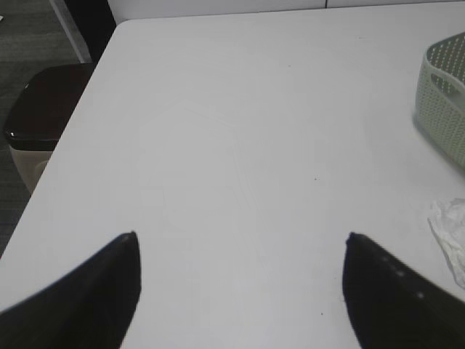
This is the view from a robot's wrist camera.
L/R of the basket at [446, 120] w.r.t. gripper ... right
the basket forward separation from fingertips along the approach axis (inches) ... 10.6
